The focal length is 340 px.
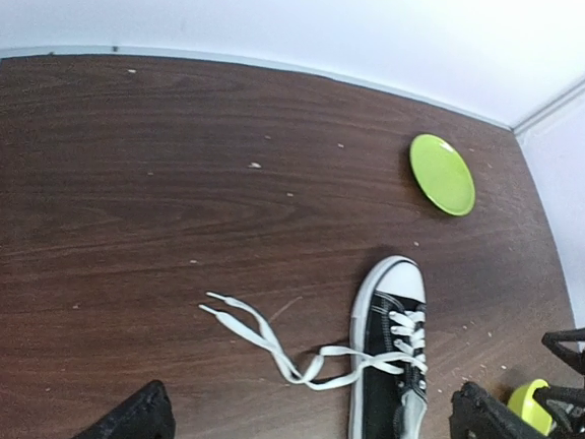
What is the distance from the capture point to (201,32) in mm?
426

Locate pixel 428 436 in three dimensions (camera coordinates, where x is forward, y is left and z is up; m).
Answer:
(0.363, -0.176, -0.285)

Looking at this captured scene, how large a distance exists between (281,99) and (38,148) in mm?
330

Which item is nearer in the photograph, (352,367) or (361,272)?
(352,367)

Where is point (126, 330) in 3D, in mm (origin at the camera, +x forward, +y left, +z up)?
(289, 160, -105)

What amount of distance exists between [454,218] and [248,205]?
35.1 centimetres

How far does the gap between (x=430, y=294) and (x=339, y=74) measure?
38.7 centimetres

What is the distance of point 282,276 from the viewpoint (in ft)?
1.23

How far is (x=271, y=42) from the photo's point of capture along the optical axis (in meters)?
0.47

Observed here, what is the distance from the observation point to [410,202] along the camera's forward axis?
49.8 cm

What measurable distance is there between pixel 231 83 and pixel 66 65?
0.23 meters

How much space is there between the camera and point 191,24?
40.9 centimetres

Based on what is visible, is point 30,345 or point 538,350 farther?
point 538,350

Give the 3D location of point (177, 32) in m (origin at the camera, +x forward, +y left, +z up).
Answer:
(0.414, 0.164, 0.262)

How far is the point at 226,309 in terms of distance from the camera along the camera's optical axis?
336mm

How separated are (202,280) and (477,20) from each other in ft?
1.87

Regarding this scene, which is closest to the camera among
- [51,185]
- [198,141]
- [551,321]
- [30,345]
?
[30,345]

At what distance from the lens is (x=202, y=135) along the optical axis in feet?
1.31

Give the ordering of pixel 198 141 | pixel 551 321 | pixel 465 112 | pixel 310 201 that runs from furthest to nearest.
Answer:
pixel 465 112, pixel 551 321, pixel 310 201, pixel 198 141

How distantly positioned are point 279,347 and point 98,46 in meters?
0.47

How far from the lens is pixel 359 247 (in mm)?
428

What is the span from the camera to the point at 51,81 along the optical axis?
1.121 feet

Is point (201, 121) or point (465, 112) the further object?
point (465, 112)
